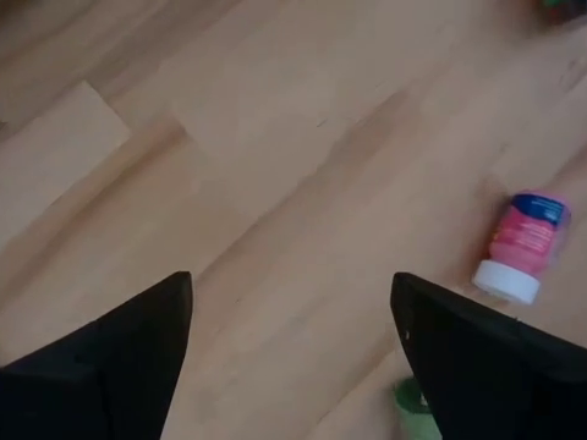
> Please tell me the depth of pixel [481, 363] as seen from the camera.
Depth: 7.4 cm.
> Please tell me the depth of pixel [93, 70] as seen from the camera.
Depth: 22.7 cm.
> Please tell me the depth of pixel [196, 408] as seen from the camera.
Depth: 25.6 cm.
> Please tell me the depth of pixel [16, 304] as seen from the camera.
Depth: 22.1 cm.
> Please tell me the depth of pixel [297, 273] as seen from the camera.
Depth: 27.2 cm.
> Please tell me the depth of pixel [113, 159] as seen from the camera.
Depth: 23.3 cm.
